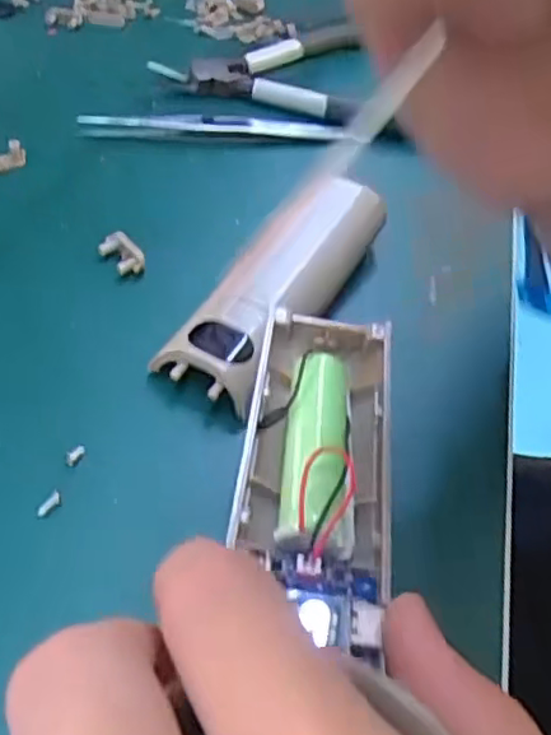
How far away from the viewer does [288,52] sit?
0.366 metres

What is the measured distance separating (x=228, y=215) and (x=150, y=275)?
0.045 meters

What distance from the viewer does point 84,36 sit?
0.364m

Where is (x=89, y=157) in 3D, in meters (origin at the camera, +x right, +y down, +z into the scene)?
(-0.078, -0.088, 0.294)

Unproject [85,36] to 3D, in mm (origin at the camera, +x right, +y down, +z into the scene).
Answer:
(-100, -174, 364)

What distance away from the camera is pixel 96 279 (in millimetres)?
249

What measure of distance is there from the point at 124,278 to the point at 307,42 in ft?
0.655

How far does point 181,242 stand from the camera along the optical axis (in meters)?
0.266

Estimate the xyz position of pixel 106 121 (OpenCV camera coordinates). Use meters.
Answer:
(-0.073, -0.105, 0.299)

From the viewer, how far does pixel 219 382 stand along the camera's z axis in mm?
210

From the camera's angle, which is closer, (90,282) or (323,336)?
(323,336)

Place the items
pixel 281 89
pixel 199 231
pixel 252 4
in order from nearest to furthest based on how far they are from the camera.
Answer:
pixel 199 231, pixel 281 89, pixel 252 4

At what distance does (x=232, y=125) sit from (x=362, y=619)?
0.229m

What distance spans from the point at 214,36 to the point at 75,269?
0.662ft

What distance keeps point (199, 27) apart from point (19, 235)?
0.199m

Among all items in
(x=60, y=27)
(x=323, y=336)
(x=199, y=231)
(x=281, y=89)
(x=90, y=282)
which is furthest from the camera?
(x=60, y=27)

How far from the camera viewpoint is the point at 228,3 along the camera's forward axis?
406 millimetres

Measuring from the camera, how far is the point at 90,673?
0.099 metres

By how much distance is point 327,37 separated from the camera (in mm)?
379

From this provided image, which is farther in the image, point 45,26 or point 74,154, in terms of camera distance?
point 45,26

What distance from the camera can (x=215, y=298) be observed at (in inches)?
8.96

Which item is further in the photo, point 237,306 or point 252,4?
point 252,4

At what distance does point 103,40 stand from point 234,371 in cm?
24.4
